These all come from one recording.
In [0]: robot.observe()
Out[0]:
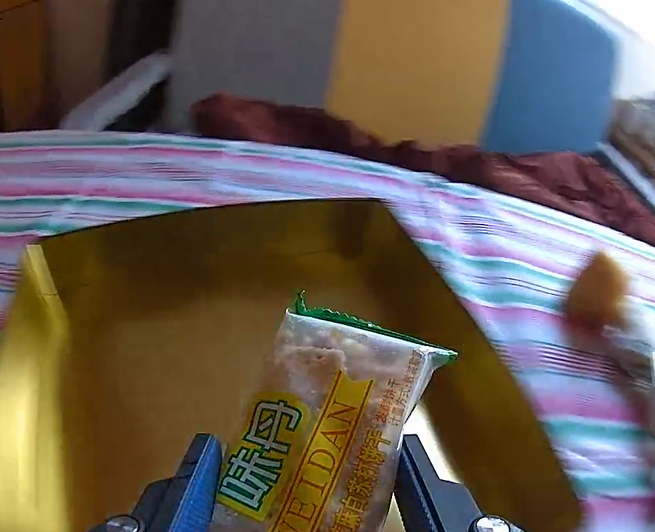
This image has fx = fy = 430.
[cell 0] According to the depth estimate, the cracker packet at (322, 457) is ten centimetres from the camera.
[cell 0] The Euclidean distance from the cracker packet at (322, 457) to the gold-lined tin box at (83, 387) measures twenty centimetres.
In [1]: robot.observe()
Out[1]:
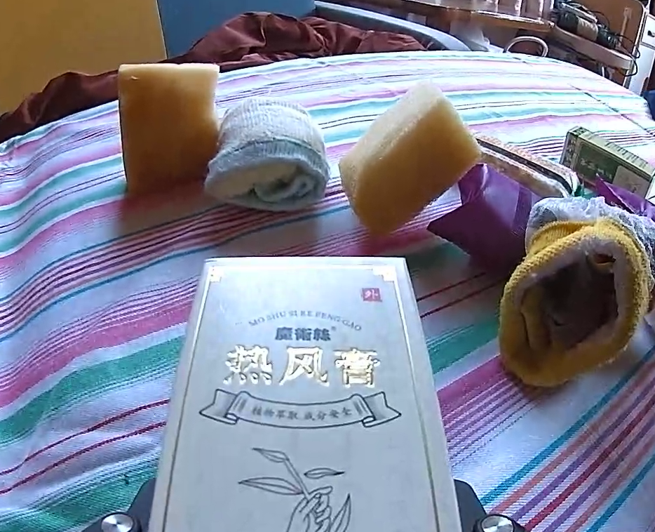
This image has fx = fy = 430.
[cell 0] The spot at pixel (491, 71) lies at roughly ninety-two centimetres from the camera.
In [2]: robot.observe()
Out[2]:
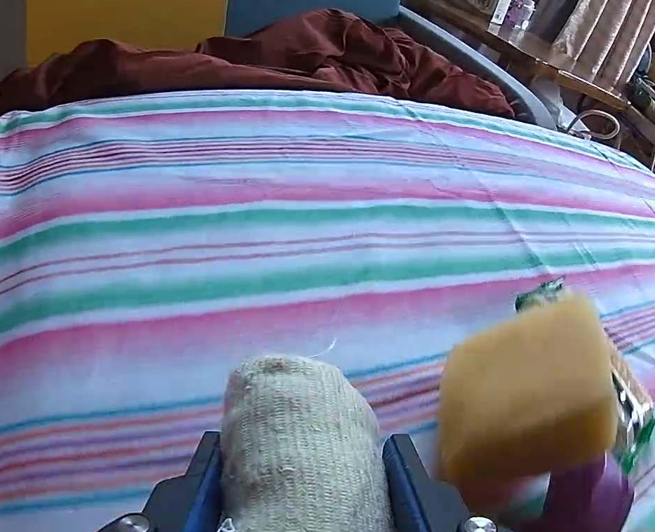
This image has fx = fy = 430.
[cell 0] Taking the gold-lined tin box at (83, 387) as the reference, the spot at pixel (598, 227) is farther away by thirty-two centimetres.
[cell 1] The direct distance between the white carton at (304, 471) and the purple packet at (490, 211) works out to fourteen centimetres.
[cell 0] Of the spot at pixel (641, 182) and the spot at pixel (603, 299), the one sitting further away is the spot at pixel (641, 182).
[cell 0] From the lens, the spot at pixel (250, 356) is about twenty-seven centimetres away.
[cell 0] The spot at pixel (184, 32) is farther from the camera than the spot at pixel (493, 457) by sixty-three centimetres.
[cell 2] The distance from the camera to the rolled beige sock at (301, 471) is nine centimetres.
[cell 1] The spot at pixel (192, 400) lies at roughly eight centimetres from the camera.
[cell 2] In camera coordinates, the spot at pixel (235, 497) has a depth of nine centimetres.
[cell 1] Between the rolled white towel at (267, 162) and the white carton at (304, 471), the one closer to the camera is the white carton.
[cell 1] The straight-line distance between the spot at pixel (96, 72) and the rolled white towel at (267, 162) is eighty centimetres.
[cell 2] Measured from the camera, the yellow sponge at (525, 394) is thirteen centimetres away.
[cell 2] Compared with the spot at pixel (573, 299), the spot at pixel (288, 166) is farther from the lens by twelve centimetres.
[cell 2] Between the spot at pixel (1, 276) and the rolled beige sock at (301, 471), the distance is seventeen centimetres.
